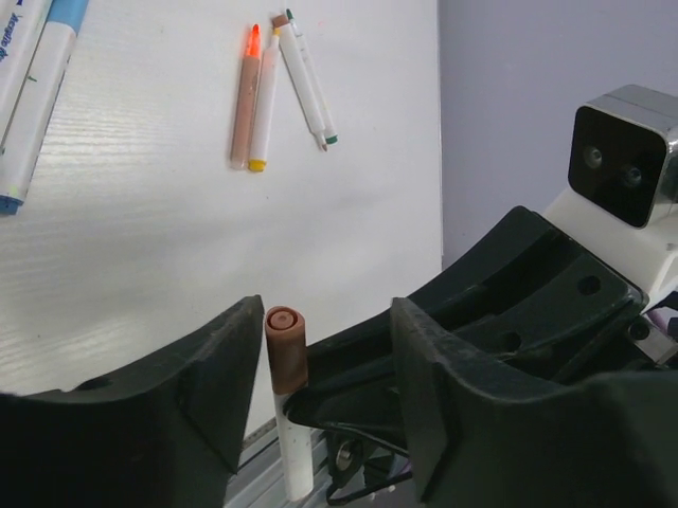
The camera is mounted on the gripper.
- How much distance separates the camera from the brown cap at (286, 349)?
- 12.8 cm
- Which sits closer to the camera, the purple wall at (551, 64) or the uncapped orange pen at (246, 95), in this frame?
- the uncapped orange pen
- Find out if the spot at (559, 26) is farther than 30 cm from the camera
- yes
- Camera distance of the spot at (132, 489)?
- 6.6 cm
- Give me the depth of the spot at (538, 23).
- 56.9 cm
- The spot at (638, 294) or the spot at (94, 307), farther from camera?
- the spot at (94, 307)
